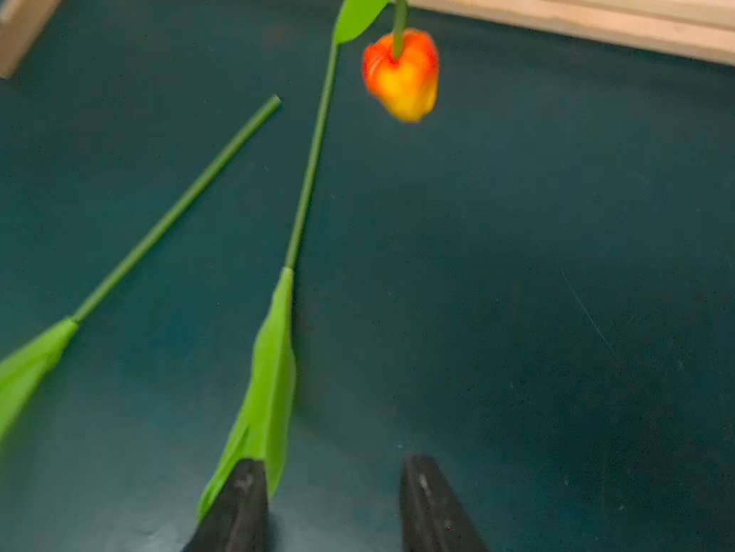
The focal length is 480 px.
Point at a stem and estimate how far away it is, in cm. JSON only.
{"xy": [272, 105], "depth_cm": 33.8}
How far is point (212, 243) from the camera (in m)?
0.305
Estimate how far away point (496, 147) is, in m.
0.299
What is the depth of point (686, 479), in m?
0.219
